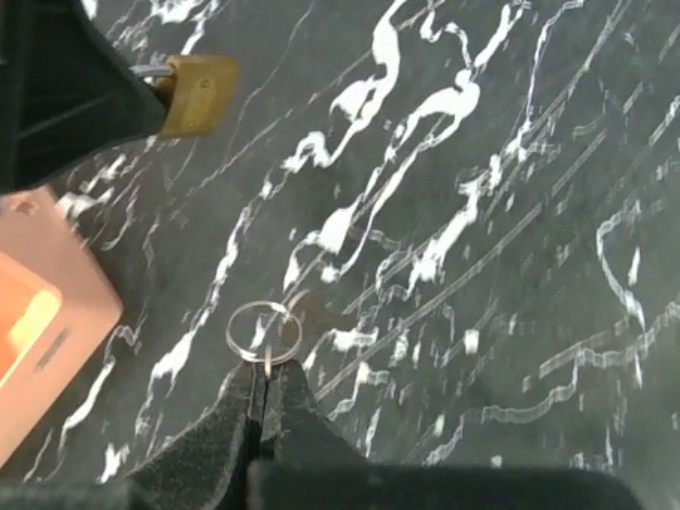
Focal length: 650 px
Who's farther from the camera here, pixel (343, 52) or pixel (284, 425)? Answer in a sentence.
The farther one is pixel (343, 52).
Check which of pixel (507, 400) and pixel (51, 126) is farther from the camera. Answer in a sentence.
My answer is pixel (507, 400).
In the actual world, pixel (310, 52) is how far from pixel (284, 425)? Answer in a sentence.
The distance is about 25 centimetres.
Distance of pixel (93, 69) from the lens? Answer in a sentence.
I'd say 21 centimetres.
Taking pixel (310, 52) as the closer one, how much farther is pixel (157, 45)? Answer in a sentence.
The gap is 5 centimetres.
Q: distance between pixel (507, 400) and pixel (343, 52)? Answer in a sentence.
It's about 17 centimetres.
